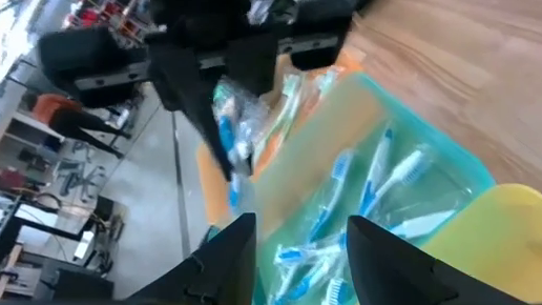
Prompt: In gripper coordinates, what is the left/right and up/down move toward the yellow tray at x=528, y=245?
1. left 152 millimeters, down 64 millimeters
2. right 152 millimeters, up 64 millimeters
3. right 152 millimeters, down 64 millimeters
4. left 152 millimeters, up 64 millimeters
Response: 3

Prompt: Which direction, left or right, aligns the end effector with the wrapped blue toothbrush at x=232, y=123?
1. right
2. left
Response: 2

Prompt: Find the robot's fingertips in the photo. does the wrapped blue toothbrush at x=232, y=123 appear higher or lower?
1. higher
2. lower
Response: 1

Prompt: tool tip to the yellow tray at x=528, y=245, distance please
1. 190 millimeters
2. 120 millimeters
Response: 1

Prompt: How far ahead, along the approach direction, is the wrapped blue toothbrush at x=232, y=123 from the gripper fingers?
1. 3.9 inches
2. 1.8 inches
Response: 1

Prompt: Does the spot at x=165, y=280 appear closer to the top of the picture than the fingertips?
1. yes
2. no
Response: 2

